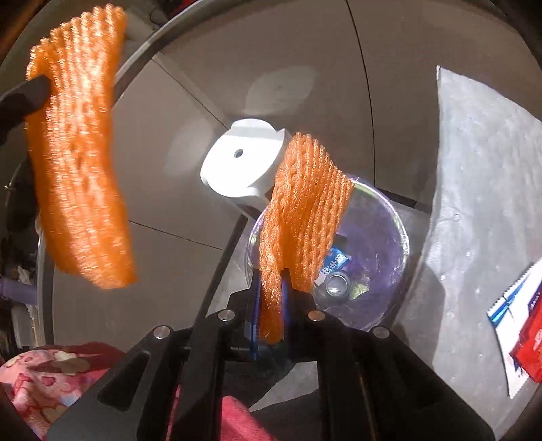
Relative to the camera, is the surface at (419, 163) farther off than the surface at (203, 118)? Yes or no?
no
Relative to the camera, is the surface at (149, 199) farther off than the surface at (396, 133)? Yes or no?
yes
Relative to the camera, is the surface at (256, 122) farther off than the surface at (228, 357)? Yes or no?
yes
Need depth of the surface at (217, 327) from the camera. Answer in a sentence.
The range from the camera to the surface at (217, 327) is 0.069 metres.
How far is the surface at (217, 327) away from the surface at (256, 122)? Answer in a sentence.
The direct distance between the surface at (217, 327) and the surface at (256, 122) works out to 0.677 metres.
How much distance lies between the surface at (203, 118) and the surface at (228, 357), point to point? Answer in a sentence.
The actual distance between the surface at (203, 118) and the surface at (228, 357) is close to 0.739 metres.
